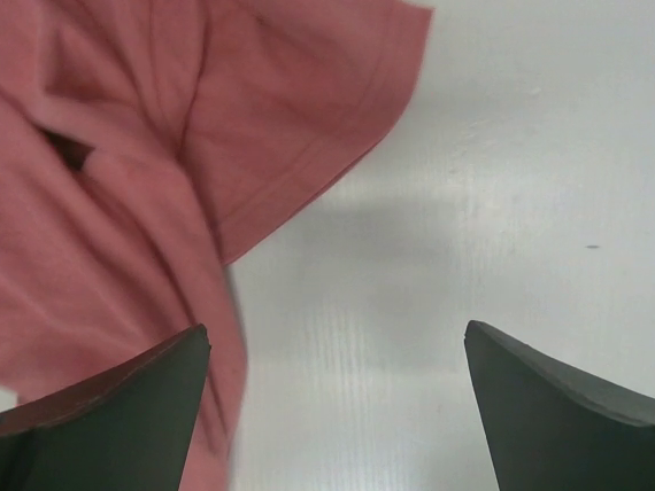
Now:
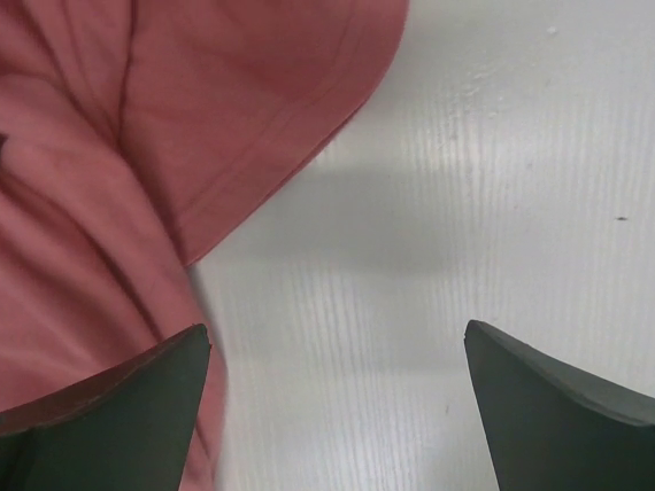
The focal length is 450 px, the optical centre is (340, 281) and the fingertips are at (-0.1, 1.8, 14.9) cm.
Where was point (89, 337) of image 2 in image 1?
[141, 317]
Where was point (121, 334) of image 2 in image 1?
[166, 317]
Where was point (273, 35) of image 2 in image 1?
[312, 83]
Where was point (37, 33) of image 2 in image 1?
[128, 72]
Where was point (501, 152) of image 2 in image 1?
[492, 186]
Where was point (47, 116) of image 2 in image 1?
[128, 134]
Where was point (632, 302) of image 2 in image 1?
[603, 319]
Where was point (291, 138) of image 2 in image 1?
[319, 164]
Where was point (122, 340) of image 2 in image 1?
[166, 322]
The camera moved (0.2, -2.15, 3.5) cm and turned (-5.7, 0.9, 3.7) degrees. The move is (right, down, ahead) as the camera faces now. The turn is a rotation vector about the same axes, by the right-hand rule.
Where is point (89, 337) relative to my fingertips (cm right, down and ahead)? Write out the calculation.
In image 1: (141, 317)
Lens distortion: small
Without the rotation = (141, 317) rotated by (5.7, -0.9, -3.7) degrees = (135, 285)
Shift in y = 285 − 337 = -52 px
Pixels from centre = 285 − 281 = 4 px
Depth = (focal length × move down − pixels from centre × move ahead) / shift = (450 × (-2.15) − 4 × 3.5) / (-52) = (-967.5 − 14) / (-52) = -981.5 / (-52) = 18.9 cm
Right of the camera ≈ -10.7 cm
Down from the camera ≈ 2.4 cm
Offset = (right, down, depth) − fingertips = (-10.7, 2.4, 18.9) − (-0.1, 1.8, 14.9) = (-10.6, 0.6, 4.0) cm
Is that point where the fingertips would close? no
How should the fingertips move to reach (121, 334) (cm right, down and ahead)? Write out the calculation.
In image 1: (166, 317)
Lens distortion: small
Without the rotation = (166, 317) rotated by (5.7, -0.9, -3.7) degrees = (160, 284)
Shift in y = 284 − 334 = -50 px
Pixels from centre = 284 − 281 = 3 px
Depth = (focal length × move down − pixels from centre × move ahead) / shift = (450 × (-2.15) − 3 × 3.5) / (-50) = (-967.5 − 10.5) / (-50) = -978 / (-50) = 19.6 cm
Right of the camera = (x − centre x) × depth / focal length = (121 − 340) × 19.6 / 450 = -9.5 cm
Down from the camera = (y − centre y) × depth / focal length = (334 − 281) × 19.6 / 450 = 2.3 cm
Offset = (right, down, depth) − fingertips = (-9.5, 2.3, 19.6) − (-0.1, 1.8, 14.9) = (-9.4, 0.5, 4.7) cm
Is that point where the fingertips would close? no
